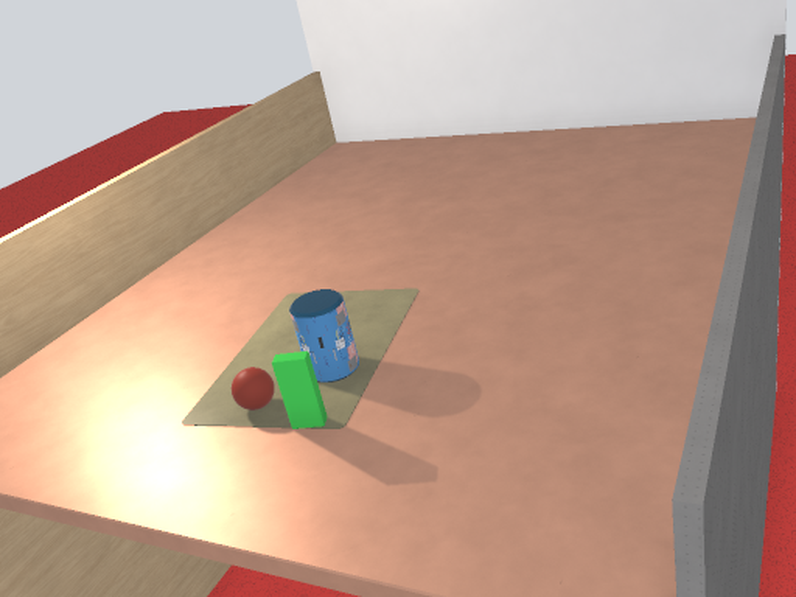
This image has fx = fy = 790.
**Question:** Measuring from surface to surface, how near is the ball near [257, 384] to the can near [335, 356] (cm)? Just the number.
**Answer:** 5.2

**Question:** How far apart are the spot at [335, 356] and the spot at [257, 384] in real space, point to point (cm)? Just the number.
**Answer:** 10.9

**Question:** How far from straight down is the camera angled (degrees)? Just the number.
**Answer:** 63

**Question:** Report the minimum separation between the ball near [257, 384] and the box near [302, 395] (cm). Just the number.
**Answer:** 4.6

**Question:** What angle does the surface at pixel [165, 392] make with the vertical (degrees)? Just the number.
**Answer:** 90

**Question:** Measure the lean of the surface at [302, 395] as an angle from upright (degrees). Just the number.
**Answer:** 0

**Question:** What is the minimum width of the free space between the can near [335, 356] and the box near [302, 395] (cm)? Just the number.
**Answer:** 7.6

